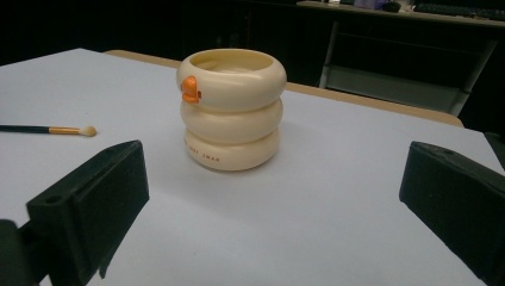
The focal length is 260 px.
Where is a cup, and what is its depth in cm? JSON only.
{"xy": [231, 107], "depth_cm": 21.5}
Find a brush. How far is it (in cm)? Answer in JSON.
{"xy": [44, 129], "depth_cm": 29.9}
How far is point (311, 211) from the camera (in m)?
0.22
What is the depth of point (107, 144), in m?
0.29
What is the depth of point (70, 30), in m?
1.18
